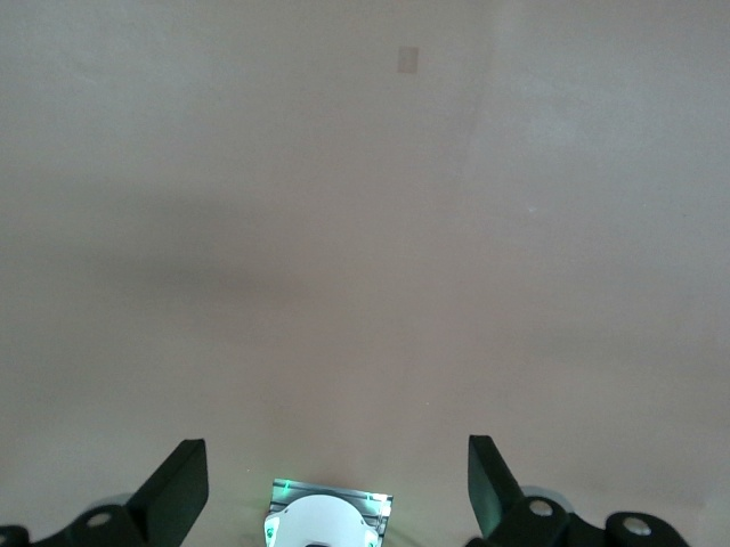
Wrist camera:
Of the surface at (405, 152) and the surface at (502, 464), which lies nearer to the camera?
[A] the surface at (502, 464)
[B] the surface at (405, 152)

A

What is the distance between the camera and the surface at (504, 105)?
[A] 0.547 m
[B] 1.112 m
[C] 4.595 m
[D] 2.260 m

A

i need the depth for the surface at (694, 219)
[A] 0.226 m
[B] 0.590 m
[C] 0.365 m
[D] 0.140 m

B

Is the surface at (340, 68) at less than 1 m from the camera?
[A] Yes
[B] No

A

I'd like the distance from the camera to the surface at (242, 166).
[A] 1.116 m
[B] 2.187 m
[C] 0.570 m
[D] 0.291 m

C

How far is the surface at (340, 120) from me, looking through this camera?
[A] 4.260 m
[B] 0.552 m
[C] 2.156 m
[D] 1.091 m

B

